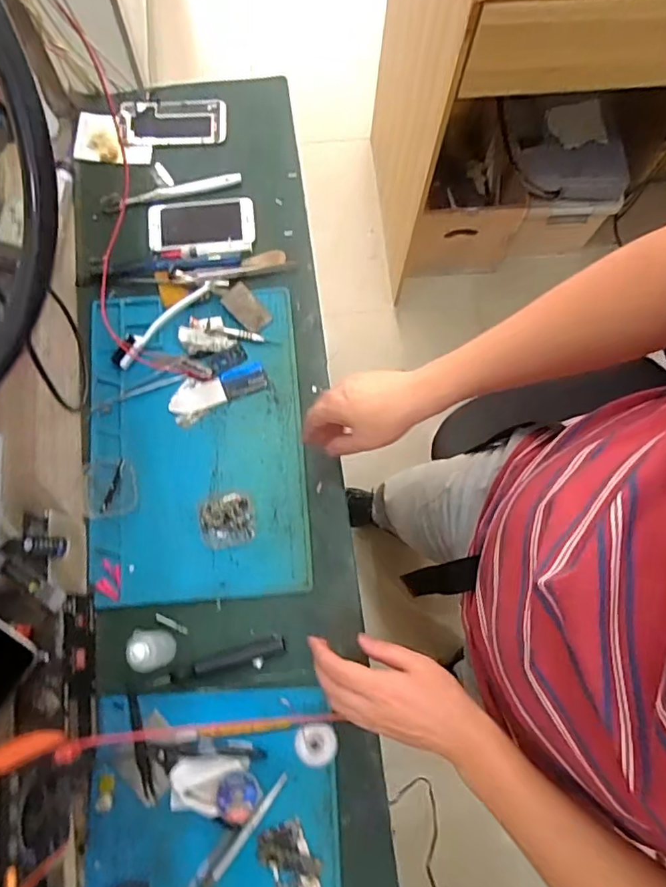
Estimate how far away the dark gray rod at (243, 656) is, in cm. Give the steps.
Endpoints: (191, 674), (285, 643)
Physical span ≈ 10.7 cm
Span in the image = √((285 − 191)² + (674 − 643)²) = 99 px
Focal length ≈ 530 px
Depth = focal length × physical span ÷ span in the image = 530 × 10.7 ÷ 99 = 57.3 cm
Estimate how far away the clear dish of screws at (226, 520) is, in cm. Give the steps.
Endpoints: (198, 520), (256, 520)
Physical span ≈ 6.5 cm
Span in the image = 256 − 198 = 58 px
Depth = focal length × physical span ÷ span in the image = 530 × 6.5 ÷ 58 = 59.4 cm
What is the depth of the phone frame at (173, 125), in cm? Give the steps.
Endpoints: (122, 123), (226, 121)
Physical span ≈ 14.4 cm
Span in the image = √((226 − 122)² + (123 − 121)²) = 104 px
Depth = focal length × physical span ÷ span in the image = 530 × 14.4 ÷ 104 = 73.4 cm
